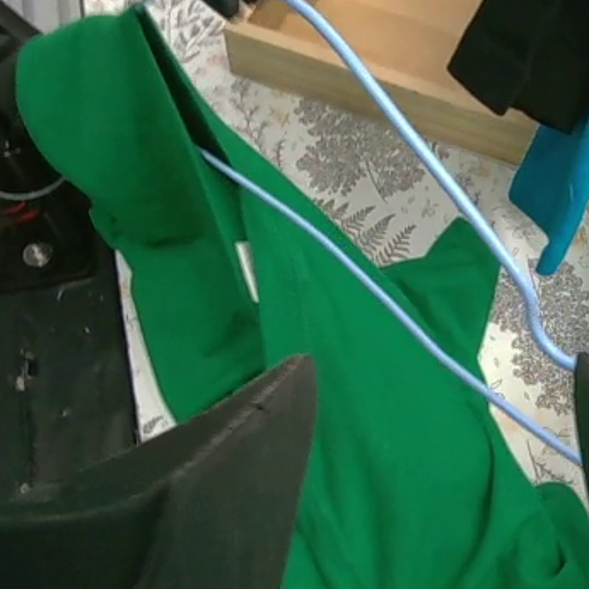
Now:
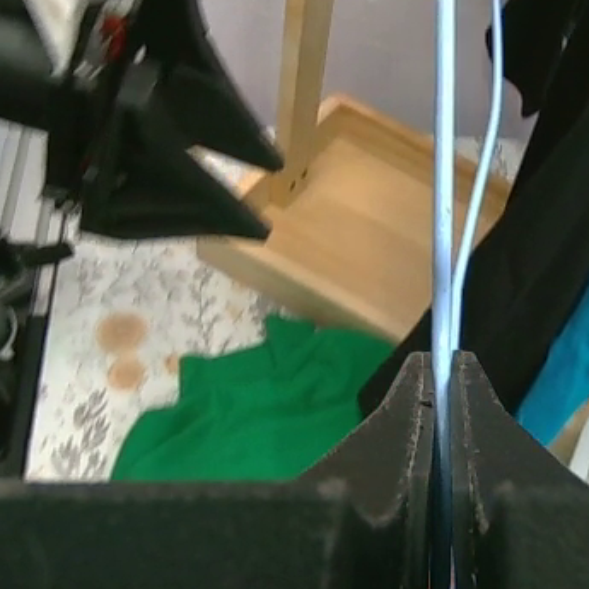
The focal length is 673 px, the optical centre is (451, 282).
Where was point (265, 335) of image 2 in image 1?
[317, 133]
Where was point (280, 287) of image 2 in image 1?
[318, 79]
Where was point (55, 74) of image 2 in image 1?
out of view
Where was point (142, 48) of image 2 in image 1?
out of view
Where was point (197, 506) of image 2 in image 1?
on the gripper
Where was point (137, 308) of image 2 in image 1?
hidden
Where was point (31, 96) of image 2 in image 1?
moved
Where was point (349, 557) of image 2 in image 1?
on the gripper
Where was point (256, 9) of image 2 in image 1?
out of view
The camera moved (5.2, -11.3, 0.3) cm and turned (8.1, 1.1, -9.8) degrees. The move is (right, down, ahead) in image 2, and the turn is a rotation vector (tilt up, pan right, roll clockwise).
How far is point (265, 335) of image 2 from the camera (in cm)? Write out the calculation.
Match in image 1: (317, 133)
Lens distortion: small
Corrected for the turn = (317, 133) rotated by (-8.1, -1.1, 9.8) degrees = (326, 208)
Shift in y = 208 − 335 = -127 px
Pixels from centre = 208 − 282 = -74 px
Depth = (focal length × move down − pixels from centre × move ahead) / shift = (673 × (-11.3) − (-74) × 0.3) / (-127) = (-7604.9 − (-22.2)) / (-127) = -7582.7 / (-127) = 59.7 cm
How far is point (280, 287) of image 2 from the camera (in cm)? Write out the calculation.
Match in image 1: (318, 79)
Lens distortion: small
Corrected for the turn = (318, 79) rotated by (-8.1, -1.1, 9.8) degrees = (337, 158)
Shift in y = 158 − 287 = -129 px
Pixels from centre = 158 − 282 = -124 px
Depth = (focal length × move down − pixels from centre × move ahead) / shift = (673 × (-11.3) − (-124) × 0.3) / (-129) = (-7604.9 − (-37.2)) / (-129) = -7567.7 / (-129) = 58.7 cm
